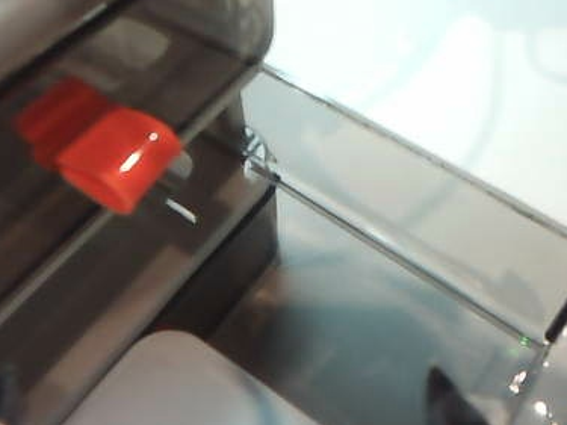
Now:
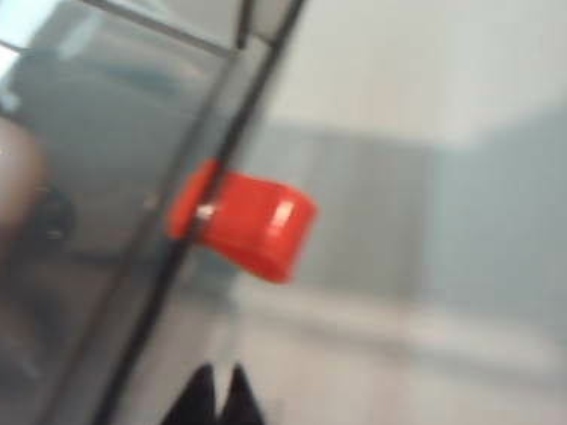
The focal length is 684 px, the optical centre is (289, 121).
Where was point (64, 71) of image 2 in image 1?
[361, 283]
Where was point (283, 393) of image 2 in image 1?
out of view
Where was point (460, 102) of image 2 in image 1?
out of view
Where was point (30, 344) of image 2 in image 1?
out of view
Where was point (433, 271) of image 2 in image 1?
out of view
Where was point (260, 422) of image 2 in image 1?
on the gripper
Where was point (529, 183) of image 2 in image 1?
out of view
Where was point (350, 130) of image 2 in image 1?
out of view
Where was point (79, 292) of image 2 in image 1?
out of view
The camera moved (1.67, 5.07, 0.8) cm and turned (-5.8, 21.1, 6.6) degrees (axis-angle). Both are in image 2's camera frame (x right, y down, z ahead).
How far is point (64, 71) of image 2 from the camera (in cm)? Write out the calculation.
Match in image 1: (361, 283)
Lens distortion: small
Corrected for the turn = (361, 283) rotated by (5.8, -21.1, -6.6) degrees = (121, 219)
Parallax in y = 219 - 71 = 148 px
Pixels from centre = 219 - 121 = 98 px
Depth = (focal length * move down - pixels from centre * move ahead) / parallax = (684 * 5.07 - 98 * 0.8) / 148 = (3467.88 - 78.4) / 148 = 3389.48 / 148 = 22.9 cm
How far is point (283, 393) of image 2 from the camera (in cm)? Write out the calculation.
Match in image 1: out of view, so can't triangulate
Depth by eye ≈ 18.1 cm
